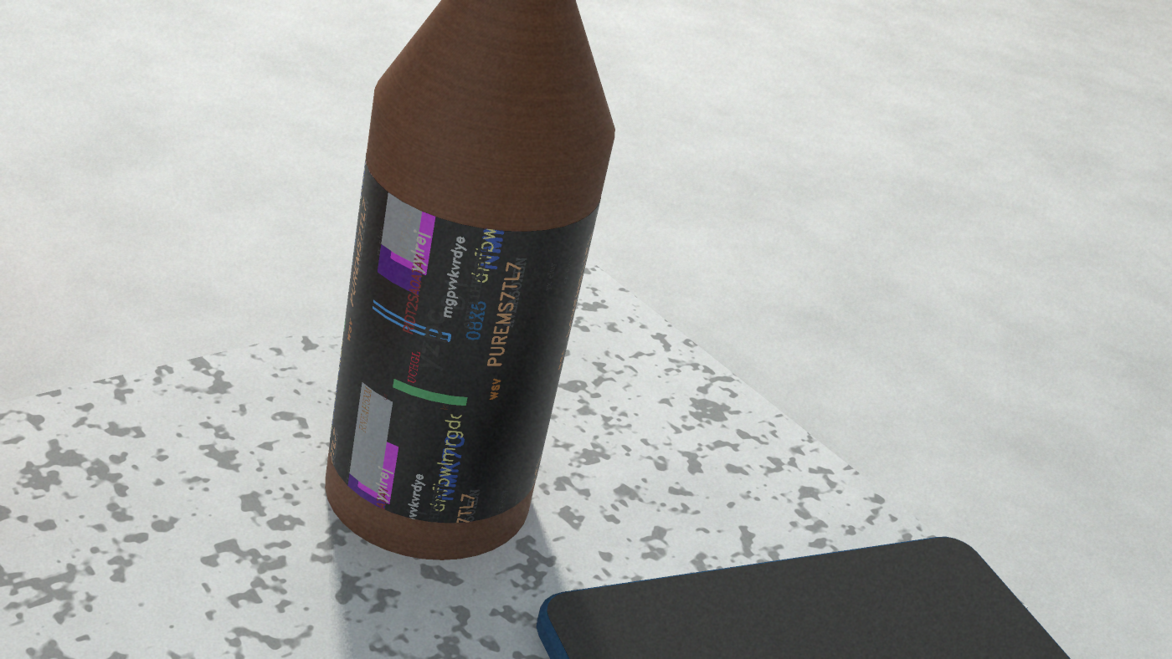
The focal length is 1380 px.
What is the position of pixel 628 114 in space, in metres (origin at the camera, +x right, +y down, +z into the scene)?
(0.023, -0.116, 0.744)

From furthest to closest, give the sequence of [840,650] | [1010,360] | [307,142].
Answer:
[307,142] → [1010,360] → [840,650]

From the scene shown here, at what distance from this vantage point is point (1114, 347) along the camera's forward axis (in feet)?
2.062

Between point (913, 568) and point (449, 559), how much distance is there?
0.151m

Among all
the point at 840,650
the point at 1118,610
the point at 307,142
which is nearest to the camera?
the point at 840,650

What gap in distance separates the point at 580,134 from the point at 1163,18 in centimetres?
94.1

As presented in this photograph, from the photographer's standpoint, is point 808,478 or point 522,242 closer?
point 522,242

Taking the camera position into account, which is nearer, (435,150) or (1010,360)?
(435,150)

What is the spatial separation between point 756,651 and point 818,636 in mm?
23

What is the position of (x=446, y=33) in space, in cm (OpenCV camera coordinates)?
(-3.5, -7.5, 35.1)

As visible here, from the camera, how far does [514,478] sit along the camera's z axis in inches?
16.36

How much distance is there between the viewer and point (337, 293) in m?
0.537

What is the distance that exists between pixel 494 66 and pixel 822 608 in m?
0.195

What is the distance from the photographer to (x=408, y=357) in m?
0.382

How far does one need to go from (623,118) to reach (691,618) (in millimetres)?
386

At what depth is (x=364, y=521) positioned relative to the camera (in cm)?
41.7

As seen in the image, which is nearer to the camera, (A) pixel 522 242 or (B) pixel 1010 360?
(A) pixel 522 242

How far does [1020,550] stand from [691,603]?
0.460 ft

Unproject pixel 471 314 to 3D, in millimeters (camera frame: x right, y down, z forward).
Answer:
(-31, -4, 372)

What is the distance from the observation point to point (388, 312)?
379mm

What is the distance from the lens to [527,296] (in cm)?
37.4

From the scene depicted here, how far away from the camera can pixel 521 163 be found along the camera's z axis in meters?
0.350

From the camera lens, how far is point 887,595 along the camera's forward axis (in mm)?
435
